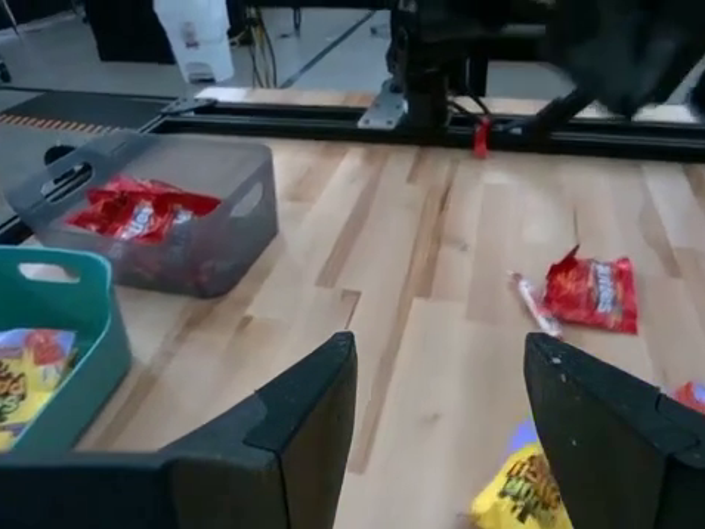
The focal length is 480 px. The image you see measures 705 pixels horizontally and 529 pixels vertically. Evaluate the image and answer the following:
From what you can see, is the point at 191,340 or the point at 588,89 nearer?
the point at 588,89

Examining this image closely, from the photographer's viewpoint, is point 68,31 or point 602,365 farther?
point 68,31

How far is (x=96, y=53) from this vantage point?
4.329 meters

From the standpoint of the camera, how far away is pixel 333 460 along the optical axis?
0.274 ft

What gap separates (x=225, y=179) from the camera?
52.1 centimetres

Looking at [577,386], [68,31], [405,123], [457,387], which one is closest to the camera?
[577,386]

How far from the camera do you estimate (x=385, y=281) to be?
0.411 m

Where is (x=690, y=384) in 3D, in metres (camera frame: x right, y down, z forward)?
(0.203, 0.072, 0.266)

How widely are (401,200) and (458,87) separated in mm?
193

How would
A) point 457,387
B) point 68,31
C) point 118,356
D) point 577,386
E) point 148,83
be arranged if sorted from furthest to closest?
point 68,31 → point 148,83 → point 118,356 → point 457,387 → point 577,386

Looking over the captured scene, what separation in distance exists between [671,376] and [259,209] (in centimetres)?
35.1

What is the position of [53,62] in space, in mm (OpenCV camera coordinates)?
(-2454, -1669, 4197)

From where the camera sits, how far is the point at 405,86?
0.580 m

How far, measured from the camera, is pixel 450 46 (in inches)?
20.87

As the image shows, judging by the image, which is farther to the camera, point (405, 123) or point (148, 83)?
point (148, 83)

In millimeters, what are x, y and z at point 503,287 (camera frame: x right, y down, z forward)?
(126, 19, 390)

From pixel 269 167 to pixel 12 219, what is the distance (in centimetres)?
27.9

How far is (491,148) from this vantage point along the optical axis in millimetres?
582

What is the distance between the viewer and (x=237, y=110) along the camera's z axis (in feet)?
2.322

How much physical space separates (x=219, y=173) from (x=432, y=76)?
0.272m

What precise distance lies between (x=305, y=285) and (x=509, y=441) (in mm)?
211

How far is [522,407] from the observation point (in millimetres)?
300

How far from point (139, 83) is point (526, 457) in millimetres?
4067
